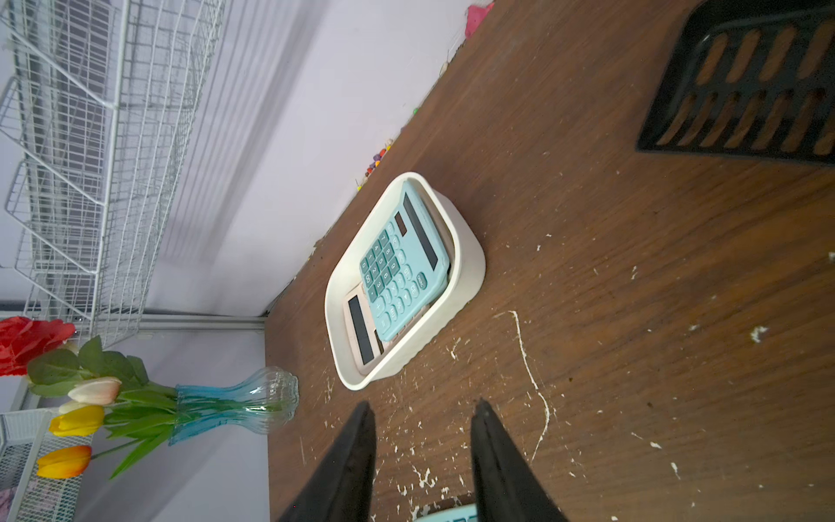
What about the black slotted scoop @ x=746, y=91, within 6 inches of the jaw tips? Write 1 for yes and 0 for no.
Answer: 0
Would moving the gripper 20 inches in its pointing direction leave it still before the teal calculator @ x=404, y=265? Write 1 for yes and 0 for no.
Answer: 0
How far left/right must the TCP travel to sit in line with the white storage box @ x=468, y=256? Measure in inches.
Answer: right: 1.8 inches
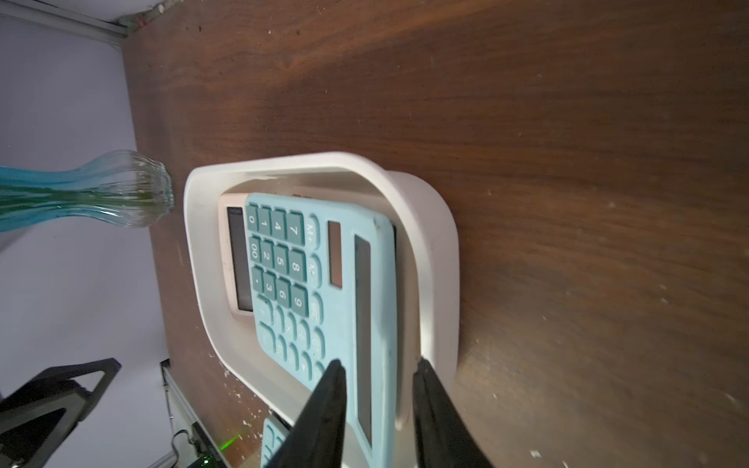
What about the angled teal calculator @ x=321, y=247, within 4 inches of the jaw tips? Write 1 for yes and 0 for no.
Answer: 1
